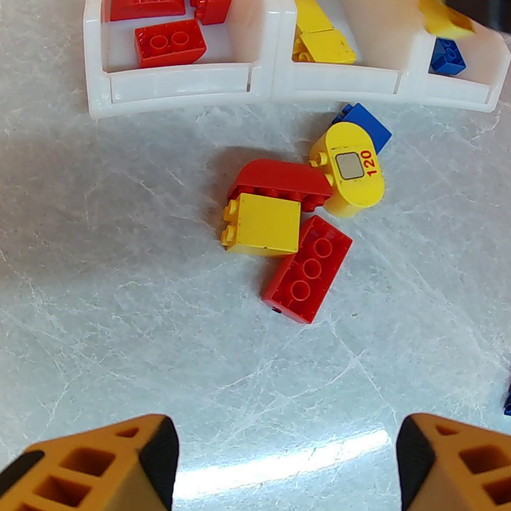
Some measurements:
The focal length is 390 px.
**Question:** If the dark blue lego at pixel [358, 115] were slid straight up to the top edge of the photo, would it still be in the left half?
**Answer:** no

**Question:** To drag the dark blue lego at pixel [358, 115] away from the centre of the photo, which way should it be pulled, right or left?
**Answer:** right

